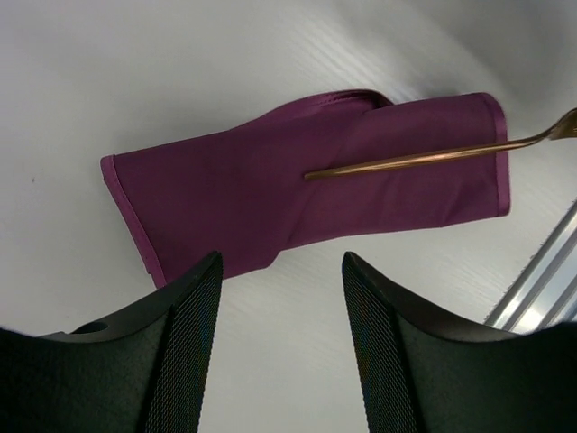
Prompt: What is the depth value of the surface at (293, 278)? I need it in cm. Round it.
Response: 27 centimeters

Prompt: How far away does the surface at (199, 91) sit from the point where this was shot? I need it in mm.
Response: 233 millimeters

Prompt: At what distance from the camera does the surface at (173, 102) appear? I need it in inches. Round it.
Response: 9 inches

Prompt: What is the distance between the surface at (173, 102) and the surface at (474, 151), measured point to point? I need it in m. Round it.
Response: 0.20 meters

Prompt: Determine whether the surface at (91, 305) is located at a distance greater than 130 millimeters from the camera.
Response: Yes

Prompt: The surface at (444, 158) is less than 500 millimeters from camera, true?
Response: Yes

